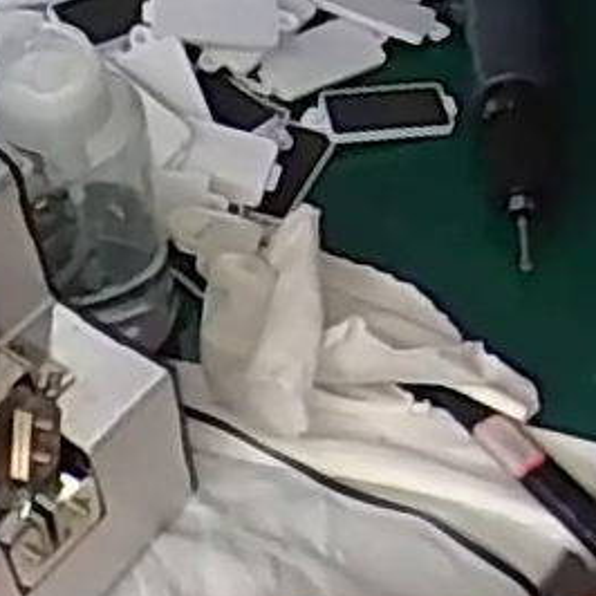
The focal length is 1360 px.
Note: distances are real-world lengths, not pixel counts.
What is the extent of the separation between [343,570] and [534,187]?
184mm

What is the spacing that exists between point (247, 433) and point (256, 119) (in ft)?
0.555

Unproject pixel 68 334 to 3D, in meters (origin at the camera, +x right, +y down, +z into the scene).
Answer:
(-0.077, 0.012, 0.467)

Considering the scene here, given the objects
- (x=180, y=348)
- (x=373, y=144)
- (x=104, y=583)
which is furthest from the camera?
(x=373, y=144)

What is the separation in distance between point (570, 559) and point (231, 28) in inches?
11.55

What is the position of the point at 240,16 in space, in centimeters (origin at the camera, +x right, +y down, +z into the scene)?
(-2.7, -13.3, 63.9)

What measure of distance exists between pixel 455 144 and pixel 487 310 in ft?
0.374

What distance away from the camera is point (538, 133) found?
23.02 inches

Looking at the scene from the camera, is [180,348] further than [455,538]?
Yes

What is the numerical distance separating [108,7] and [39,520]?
27.8 centimetres

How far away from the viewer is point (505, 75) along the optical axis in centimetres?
59.3

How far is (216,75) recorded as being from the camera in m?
0.632

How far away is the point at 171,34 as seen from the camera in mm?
624

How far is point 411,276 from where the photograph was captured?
0.547m

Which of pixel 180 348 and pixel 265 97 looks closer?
pixel 180 348

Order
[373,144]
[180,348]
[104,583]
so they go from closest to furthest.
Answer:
[104,583]
[180,348]
[373,144]

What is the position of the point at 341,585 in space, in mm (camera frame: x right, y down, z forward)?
(16, 101, 487)

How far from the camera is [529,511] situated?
1.635 ft

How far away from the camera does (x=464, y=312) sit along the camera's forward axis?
21.37 inches

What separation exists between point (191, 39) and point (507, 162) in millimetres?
162

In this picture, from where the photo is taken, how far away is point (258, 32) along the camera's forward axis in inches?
25.10

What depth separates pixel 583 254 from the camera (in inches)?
22.23

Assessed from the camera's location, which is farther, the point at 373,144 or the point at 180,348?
the point at 373,144
